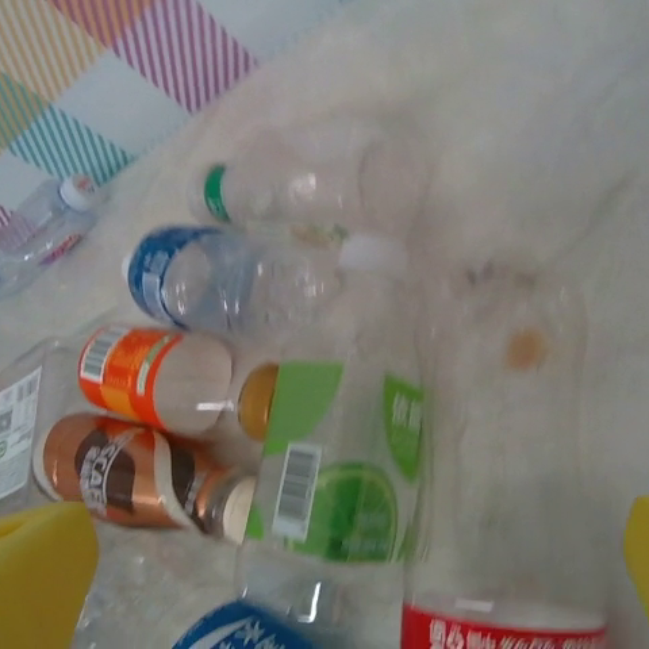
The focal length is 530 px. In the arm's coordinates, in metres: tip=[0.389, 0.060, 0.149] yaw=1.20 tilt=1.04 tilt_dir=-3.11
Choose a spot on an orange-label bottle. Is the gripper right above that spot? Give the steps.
Orange-label bottle: pixel (119, 361)
Spot straight below the gripper: (561, 554)
Offset right in the picture ≈ -0.208 m
Offset up in the picture ≈ 0.104 m
Picture right, in the arm's axes = (cos(yaw), sin(yaw)) = (cos(1.20), sin(1.20)) = (0.362, 0.932)
Picture up, in the arm's axes = (-sin(yaw), cos(yaw)) = (-0.932, 0.362)
Move = offset right · picture right + offset up · picture up = -0.208 · (0.362, 0.932) + 0.104 · (-0.932, 0.362) = (-0.172, -0.156) m
Target = tip + move = (0.389, 0.060) + (-0.172, -0.156) = (0.217, -0.096) m
Length of the move = √((-0.172)² + (-0.156)²) = 0.232 m
Lined up (within 0.02 m)? 0.232 ≥ 0.02, so no
